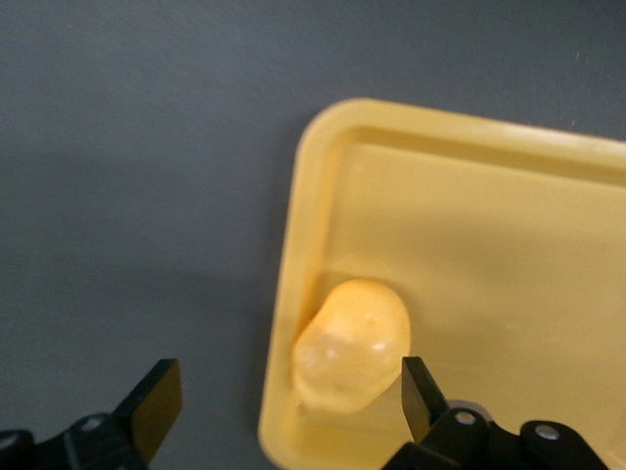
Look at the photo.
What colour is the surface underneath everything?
Dark grey
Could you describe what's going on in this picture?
A shallow yellow tray with rounded corners lies on a dark grey surface, running off the right side of the picture. A smooth, rounded yellow-orange object that looks like a potato sits inside it near the left edge. The two black fingers of a gripper reach in from the bottom.
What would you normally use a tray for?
Holding or carrying things
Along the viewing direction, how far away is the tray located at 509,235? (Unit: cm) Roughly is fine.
Depth: 25cm.
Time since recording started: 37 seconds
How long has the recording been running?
The recording has been running for 37 seconds.
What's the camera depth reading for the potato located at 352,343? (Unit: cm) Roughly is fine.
The depth is 22cm.
